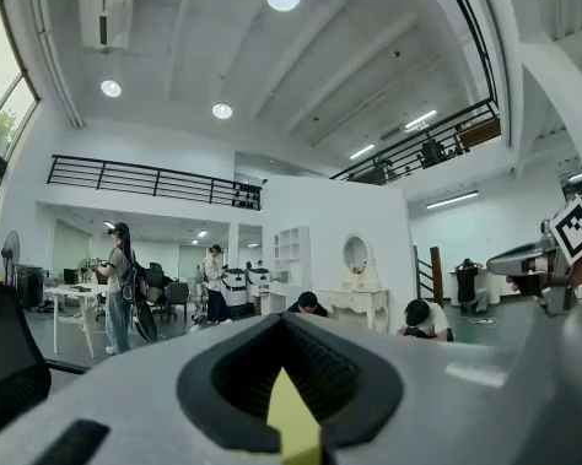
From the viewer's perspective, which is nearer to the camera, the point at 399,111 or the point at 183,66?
the point at 183,66

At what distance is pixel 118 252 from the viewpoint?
1.477 metres

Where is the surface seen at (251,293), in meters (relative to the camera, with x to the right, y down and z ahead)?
(-0.894, 1.409, 4.065)

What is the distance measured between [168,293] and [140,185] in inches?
112.60

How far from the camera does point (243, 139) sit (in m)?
5.476

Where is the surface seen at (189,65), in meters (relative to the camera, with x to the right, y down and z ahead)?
(-2.486, -4.225, 3.266)

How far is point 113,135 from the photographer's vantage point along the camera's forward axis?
10.659 feet

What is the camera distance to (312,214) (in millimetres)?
3585

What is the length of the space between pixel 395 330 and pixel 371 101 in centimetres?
620.1

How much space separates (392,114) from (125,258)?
7.936m

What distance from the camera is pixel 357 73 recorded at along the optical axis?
414.1 centimetres

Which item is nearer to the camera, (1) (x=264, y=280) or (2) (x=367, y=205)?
(2) (x=367, y=205)

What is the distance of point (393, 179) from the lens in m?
4.041

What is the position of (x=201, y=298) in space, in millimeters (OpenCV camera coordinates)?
(-1785, 1367, 3418)

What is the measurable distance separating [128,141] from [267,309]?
213.92 inches

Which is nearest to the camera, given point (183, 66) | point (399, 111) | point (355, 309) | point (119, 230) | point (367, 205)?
point (119, 230)

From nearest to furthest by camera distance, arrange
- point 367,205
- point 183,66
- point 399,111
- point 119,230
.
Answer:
1. point 119,230
2. point 367,205
3. point 183,66
4. point 399,111

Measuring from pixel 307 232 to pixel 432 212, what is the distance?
3364 mm

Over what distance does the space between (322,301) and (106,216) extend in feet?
18.087

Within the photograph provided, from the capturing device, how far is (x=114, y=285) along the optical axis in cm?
142.7

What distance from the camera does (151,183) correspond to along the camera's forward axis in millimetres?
3845

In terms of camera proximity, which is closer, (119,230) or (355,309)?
(119,230)

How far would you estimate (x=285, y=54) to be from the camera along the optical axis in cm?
364.3
